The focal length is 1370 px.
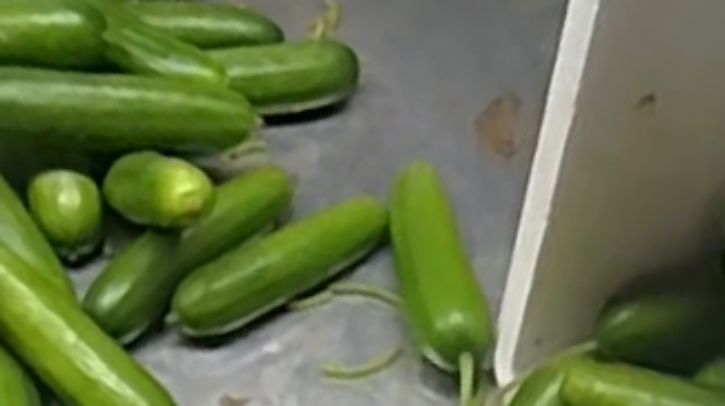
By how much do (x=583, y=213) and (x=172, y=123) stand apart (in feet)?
0.636

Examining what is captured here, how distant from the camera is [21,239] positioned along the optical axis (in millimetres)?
567

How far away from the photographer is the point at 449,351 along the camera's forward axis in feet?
1.838

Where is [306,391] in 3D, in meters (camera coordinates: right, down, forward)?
(-0.023, 0.079, 0.571)

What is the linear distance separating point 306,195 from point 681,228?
0.670ft

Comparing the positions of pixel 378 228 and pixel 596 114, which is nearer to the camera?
pixel 596 114

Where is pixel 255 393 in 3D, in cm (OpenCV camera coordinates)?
(-4.5, 8.0, 57.0)

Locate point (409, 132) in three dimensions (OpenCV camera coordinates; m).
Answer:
(0.023, -0.035, 0.687)

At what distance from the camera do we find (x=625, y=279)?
0.526 meters

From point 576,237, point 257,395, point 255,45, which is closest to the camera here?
point 576,237

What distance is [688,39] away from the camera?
0.441 m

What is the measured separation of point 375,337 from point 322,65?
6.02 inches

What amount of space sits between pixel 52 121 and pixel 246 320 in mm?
120

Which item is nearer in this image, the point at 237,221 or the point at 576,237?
the point at 576,237

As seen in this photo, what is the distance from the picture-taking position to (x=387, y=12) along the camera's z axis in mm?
752

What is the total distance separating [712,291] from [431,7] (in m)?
0.290

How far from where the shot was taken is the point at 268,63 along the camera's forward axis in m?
0.669

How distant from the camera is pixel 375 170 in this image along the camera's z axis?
66.9cm

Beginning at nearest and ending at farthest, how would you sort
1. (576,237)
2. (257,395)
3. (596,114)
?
1. (596,114)
2. (576,237)
3. (257,395)

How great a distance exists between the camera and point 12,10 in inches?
23.67

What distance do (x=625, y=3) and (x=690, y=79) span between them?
0.163ft

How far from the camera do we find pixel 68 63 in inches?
23.80
